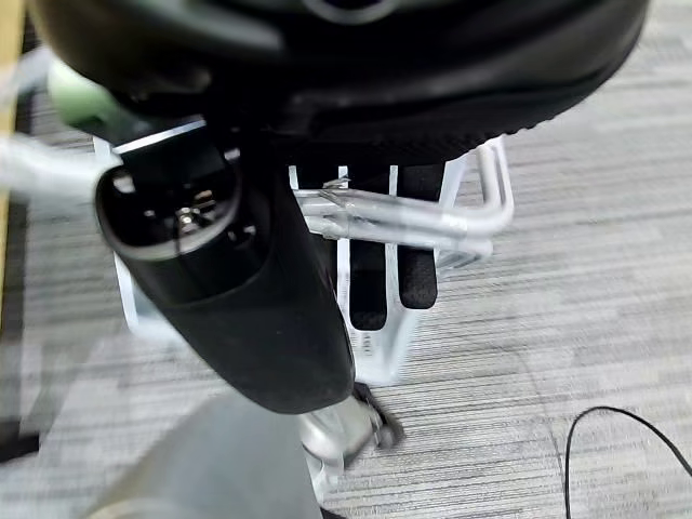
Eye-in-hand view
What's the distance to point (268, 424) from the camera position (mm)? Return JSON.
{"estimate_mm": 196}

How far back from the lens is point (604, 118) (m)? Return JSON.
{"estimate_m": 0.679}

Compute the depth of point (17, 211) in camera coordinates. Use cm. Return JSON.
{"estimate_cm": 67.5}

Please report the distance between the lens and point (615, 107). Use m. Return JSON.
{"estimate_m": 0.683}

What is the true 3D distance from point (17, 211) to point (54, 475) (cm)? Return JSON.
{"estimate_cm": 52.8}

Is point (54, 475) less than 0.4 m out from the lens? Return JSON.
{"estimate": false}

